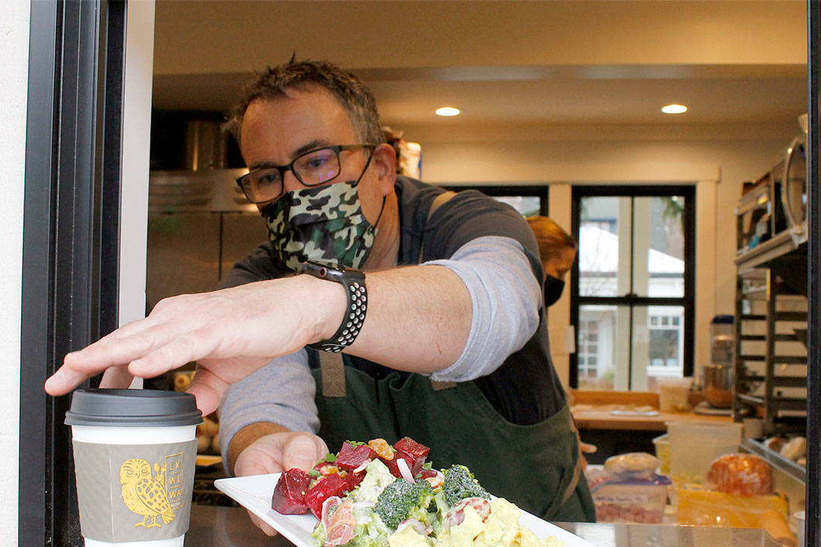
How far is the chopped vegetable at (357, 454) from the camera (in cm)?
80.4
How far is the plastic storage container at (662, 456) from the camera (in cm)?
339.5
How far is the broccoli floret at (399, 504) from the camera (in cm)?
71.2
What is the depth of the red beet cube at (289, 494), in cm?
80.8
